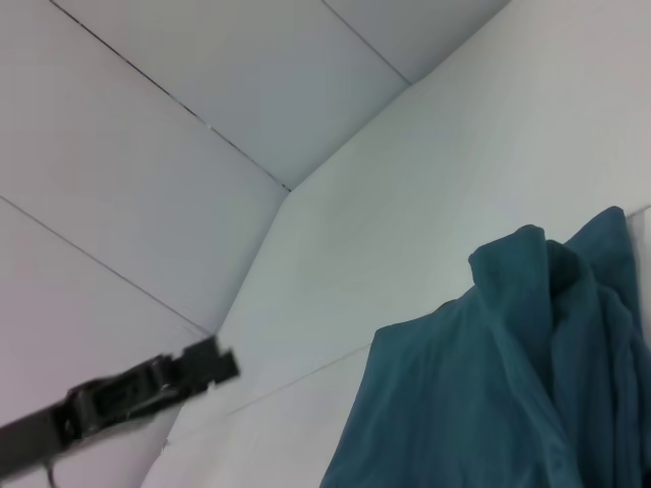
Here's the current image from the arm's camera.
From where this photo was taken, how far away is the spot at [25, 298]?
95.7 centimetres
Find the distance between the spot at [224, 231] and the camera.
121.2 centimetres
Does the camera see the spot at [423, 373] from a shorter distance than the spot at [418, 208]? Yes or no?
Yes
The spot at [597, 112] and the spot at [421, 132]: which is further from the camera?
The spot at [421, 132]
